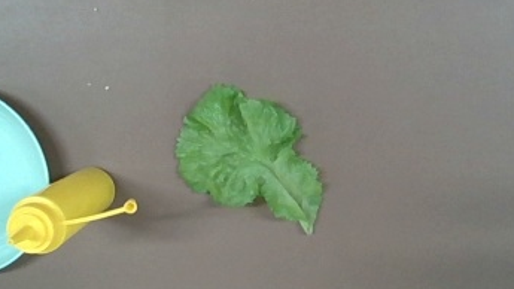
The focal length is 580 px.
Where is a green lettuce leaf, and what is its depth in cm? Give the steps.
Location: (236, 155)
Endpoints: (182, 130), (318, 176)
Size in pixels = √((318 - 182)² + (176 - 130)²) = 144 px
True size ≈ 14.1 cm
Distance from the camera = focal length × true size / size in pixels = 580 × 14.1 / 144 = 56.8 cm
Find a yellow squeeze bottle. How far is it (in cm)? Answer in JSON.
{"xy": [54, 215], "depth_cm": 44.7}
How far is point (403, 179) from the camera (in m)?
0.570
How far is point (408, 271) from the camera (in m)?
0.584
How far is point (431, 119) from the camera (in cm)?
56.0
